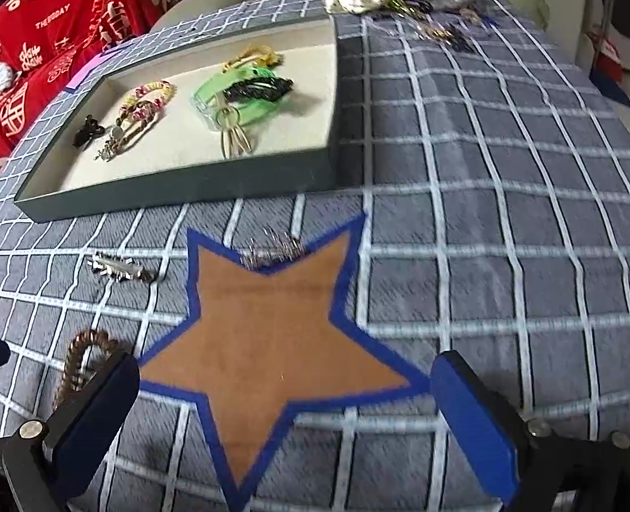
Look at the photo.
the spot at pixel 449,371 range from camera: 9.9 centimeters
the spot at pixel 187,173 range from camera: 19.1 centimeters
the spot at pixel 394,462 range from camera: 12.1 centimeters
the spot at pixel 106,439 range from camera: 7.6 centimeters
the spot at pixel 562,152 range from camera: 18.9 centimeters
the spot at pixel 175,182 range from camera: 19.8 centimeters
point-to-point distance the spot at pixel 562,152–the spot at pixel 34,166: 44.8 centimeters
